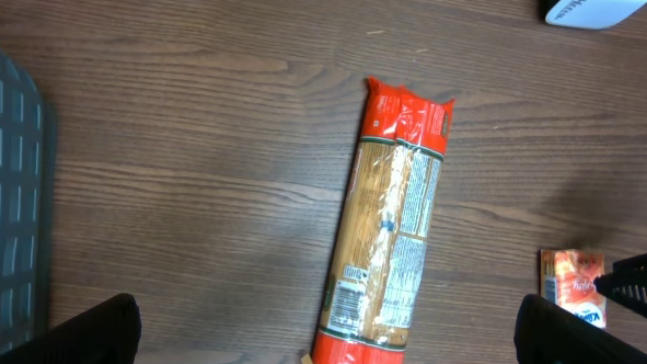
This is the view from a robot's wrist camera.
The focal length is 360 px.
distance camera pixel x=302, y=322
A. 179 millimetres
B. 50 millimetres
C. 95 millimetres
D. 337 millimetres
D
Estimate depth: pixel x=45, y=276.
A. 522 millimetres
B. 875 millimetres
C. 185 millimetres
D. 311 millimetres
D
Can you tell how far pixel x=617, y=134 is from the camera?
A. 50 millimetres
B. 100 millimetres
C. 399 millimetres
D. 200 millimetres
C
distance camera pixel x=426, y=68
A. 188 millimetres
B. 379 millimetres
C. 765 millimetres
B
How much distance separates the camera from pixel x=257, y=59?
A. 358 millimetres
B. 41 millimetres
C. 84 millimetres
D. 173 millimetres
A
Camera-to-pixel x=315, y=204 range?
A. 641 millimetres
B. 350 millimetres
B
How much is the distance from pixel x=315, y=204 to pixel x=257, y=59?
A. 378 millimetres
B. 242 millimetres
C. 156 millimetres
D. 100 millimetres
C
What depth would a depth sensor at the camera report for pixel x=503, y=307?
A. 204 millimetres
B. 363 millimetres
B
